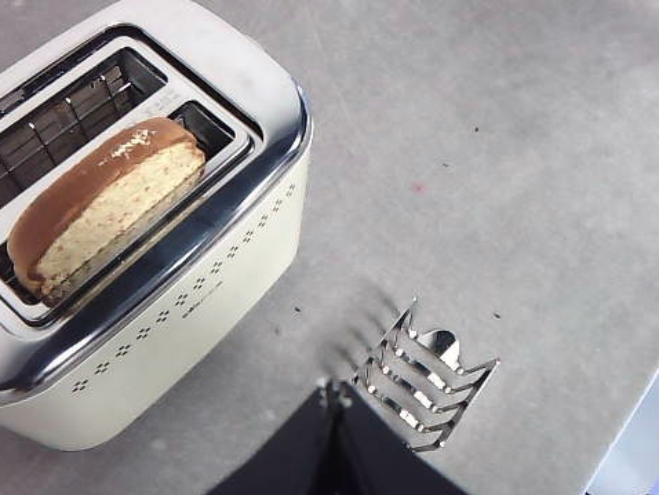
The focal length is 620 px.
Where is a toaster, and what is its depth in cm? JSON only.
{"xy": [68, 371], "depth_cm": 30.1}
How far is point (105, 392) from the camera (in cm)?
36.0
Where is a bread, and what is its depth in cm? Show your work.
Position in the image: (83, 219)
Edge pixels: (15, 274), (191, 133)
Size in pixels = sqrt((191 - 15)^2 + (274 - 133)^2) = 226 px
Actual size: about 10.2 cm
Distance from the camera = focal length * actual size / size in pixels = 620 * 10.2 / 226 = 28.0 cm
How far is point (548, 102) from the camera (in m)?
0.609
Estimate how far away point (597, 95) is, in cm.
61.7
